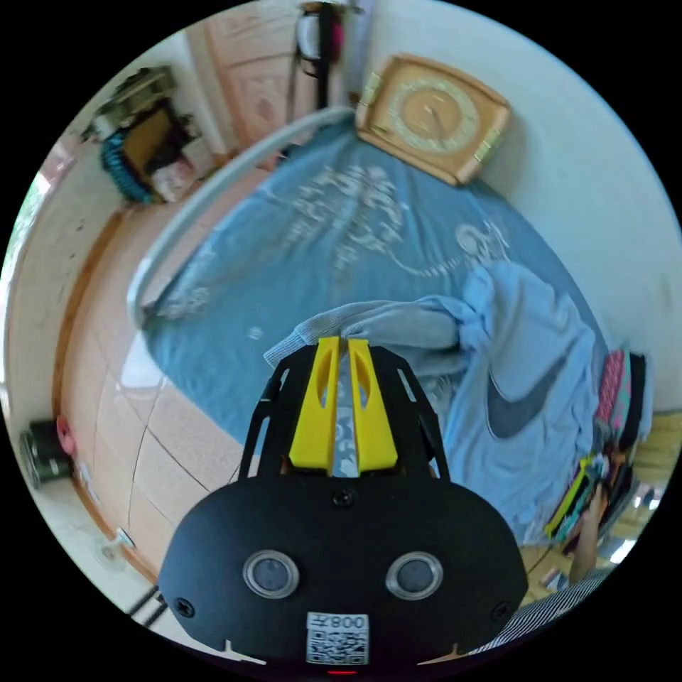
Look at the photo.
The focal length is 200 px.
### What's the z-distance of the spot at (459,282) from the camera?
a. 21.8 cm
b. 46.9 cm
b

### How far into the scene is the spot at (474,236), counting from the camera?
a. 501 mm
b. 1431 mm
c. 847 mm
a

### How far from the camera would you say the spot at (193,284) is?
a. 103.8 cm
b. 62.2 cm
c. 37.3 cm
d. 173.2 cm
c

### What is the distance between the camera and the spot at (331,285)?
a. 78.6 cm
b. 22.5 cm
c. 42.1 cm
c

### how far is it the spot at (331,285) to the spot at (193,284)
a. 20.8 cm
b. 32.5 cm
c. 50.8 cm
b

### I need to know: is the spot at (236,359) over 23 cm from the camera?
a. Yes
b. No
a

